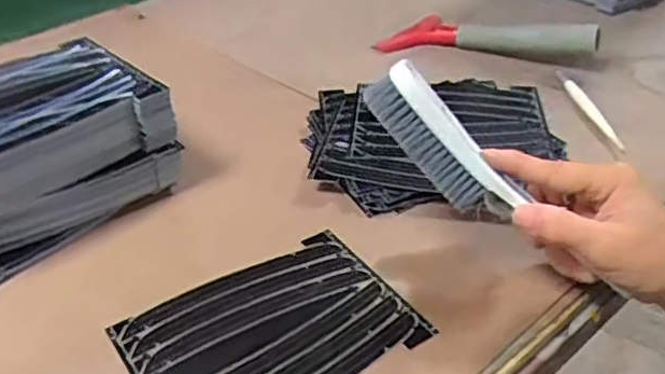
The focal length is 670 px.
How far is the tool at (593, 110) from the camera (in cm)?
59.9
